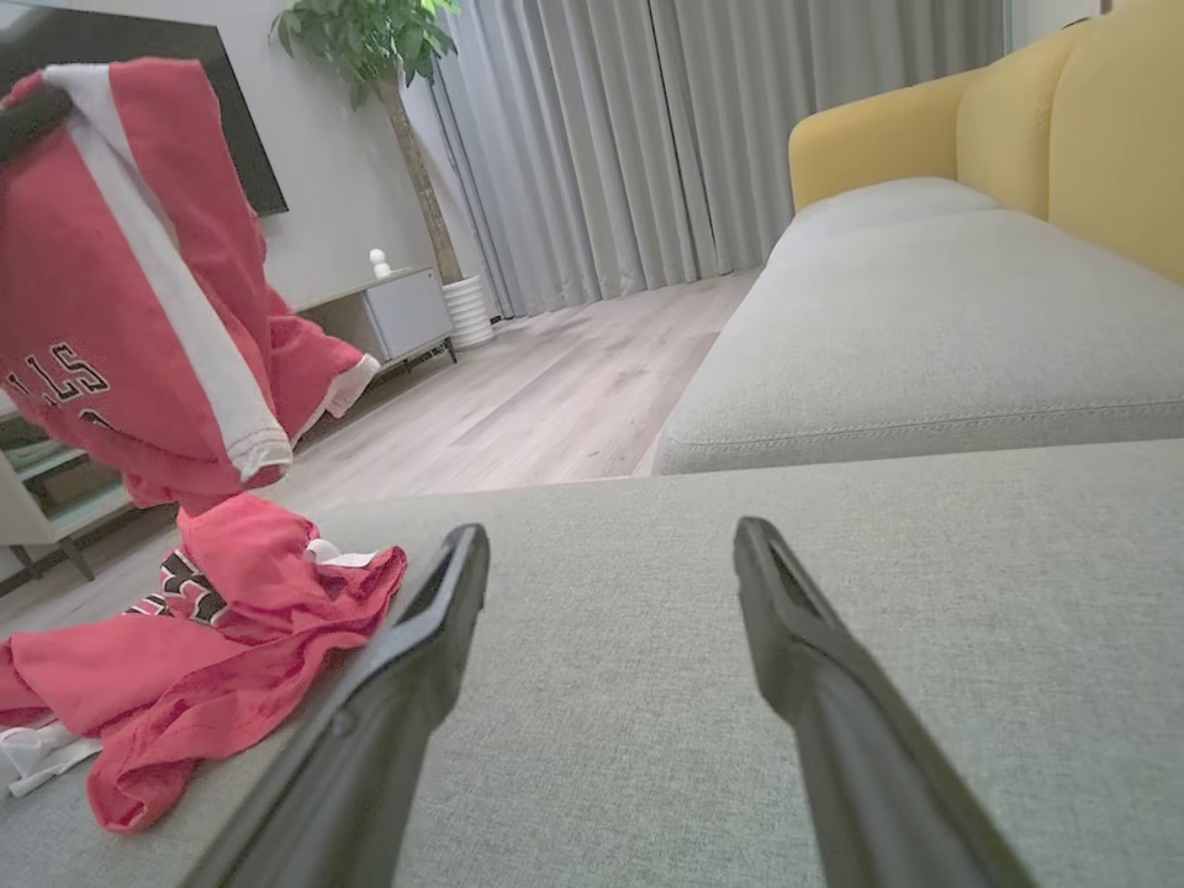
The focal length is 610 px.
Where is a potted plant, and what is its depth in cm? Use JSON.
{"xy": [369, 37], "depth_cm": 282.5}
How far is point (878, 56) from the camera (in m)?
2.875
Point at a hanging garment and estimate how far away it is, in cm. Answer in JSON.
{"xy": [122, 307], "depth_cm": 25.2}
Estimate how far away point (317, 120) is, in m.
2.862
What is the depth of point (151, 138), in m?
0.257
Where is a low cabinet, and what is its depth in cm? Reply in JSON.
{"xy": [405, 307], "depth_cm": 286.3}
